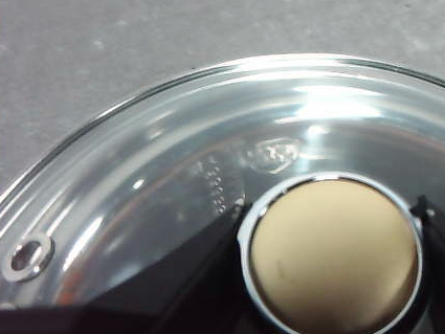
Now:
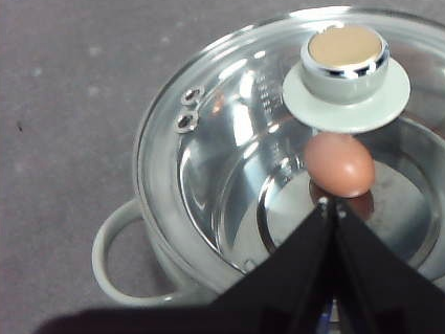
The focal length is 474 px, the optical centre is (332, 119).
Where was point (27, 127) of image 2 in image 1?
out of view
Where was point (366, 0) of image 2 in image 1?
[372, 22]
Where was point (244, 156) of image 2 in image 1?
hidden
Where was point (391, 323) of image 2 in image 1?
on the gripper
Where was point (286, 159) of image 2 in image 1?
hidden
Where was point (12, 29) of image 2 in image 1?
out of view
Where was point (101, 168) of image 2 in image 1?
out of view
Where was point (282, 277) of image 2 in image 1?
on the gripper
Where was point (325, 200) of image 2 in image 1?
on the gripper
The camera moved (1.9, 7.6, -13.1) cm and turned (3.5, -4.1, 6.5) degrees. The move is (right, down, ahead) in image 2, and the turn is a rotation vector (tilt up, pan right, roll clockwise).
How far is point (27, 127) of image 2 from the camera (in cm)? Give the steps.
Same point in image 1: out of view, so can't triangulate
Depth by eye ≈ 50.0 cm
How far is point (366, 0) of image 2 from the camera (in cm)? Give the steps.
Same point in image 1: (372, 22)
Lens distortion: small
Without the rotation = (372, 22) rotated by (-3.5, 4.1, -6.5) degrees = (396, 45)
Shift in y = 45 - 0 = 45 px
Pixels from centre = 45 - 119 = -74 px
Depth = (focal length × move down - pixels from centre × move ahead) / shift = (474 × 7.6 - (-74) × (-13.1)) / 45 = (3602.4 - 969.4) / 45 = 2633 / 45 = 58.5 cm
